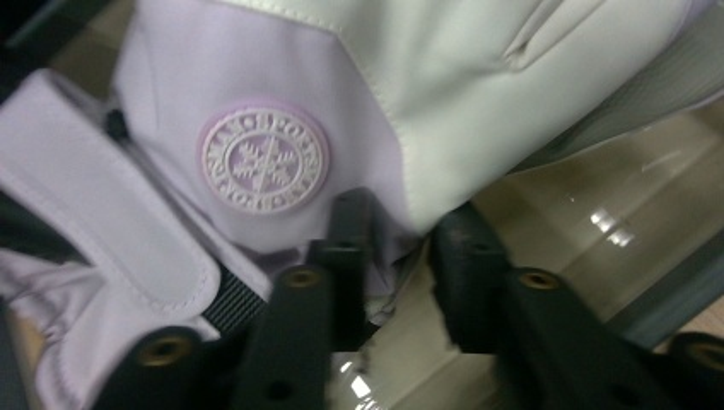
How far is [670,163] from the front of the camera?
147mm

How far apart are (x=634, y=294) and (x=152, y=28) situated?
0.599ft

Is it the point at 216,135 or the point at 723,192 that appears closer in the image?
the point at 216,135

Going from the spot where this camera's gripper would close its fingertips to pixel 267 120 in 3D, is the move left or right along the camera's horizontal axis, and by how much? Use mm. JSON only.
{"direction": "left", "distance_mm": 31}

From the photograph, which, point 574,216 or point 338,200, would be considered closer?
point 338,200

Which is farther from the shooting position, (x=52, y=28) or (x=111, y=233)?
(x=52, y=28)

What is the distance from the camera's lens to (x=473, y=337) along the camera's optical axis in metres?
0.076

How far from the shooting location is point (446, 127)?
84 mm

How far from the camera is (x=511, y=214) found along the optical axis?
0.511 feet

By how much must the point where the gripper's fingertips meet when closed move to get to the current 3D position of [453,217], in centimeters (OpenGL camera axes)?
(1.3, 0.3, 2.4)

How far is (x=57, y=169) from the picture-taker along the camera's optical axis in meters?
0.098

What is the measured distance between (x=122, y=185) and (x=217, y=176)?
2.7cm

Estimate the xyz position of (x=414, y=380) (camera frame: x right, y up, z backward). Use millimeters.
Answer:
(21, -71, -150)

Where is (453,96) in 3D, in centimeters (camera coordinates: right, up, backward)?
(2.0, 2.4, -8.1)

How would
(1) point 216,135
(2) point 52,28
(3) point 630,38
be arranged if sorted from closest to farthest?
(3) point 630,38 → (1) point 216,135 → (2) point 52,28

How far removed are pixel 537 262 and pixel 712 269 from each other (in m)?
0.058

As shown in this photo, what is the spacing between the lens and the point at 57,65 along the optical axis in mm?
146

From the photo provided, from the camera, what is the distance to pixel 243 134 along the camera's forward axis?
0.094 meters

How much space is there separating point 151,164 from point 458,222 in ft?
0.291

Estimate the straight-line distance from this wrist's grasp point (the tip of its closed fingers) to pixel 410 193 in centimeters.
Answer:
2.4

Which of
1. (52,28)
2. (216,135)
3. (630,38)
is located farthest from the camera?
(52,28)

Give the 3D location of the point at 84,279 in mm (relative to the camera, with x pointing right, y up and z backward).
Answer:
(-96, -26, -128)

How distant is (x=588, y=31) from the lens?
75 mm

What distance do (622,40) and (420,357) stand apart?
126 mm

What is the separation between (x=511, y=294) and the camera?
0.065 m

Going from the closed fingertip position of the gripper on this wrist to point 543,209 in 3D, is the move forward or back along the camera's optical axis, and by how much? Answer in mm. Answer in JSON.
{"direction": "forward", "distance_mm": 41}
